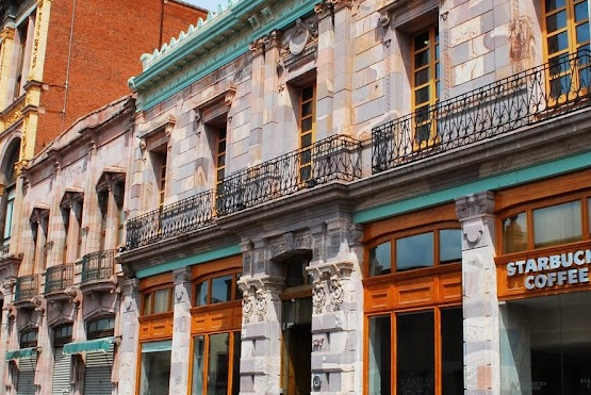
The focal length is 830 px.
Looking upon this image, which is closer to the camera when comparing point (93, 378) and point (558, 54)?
point (558, 54)

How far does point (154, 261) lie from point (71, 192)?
7641mm

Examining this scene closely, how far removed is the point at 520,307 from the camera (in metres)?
13.7

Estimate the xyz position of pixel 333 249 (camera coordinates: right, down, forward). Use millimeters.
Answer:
(769, 1045, 16607)

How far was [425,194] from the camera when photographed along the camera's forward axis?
1502 cm

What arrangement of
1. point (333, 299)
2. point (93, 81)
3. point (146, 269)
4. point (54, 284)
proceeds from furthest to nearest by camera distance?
point (93, 81) > point (54, 284) > point (146, 269) > point (333, 299)

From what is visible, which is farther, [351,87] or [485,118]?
[351,87]

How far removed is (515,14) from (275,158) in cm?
689

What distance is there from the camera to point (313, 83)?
19.4 meters

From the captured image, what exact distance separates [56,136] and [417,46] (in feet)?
67.5

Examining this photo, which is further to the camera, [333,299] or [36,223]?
[36,223]

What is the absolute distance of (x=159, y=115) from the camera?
80.9ft

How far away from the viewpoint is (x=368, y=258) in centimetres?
1643

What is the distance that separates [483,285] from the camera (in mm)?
13647

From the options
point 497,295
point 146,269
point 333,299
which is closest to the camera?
point 497,295

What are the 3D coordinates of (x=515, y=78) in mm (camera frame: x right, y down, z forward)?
(3664, -1981, 13755)

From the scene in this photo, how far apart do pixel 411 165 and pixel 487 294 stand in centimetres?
275

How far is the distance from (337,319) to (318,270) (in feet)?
3.70

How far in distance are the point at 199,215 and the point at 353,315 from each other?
6.62 meters

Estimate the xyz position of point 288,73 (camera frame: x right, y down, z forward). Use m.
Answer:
(-0.17, -2.89, 19.56)

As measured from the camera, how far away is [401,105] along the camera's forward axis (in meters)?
16.6

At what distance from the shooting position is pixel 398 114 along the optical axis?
16418 millimetres

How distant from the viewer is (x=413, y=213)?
15404mm
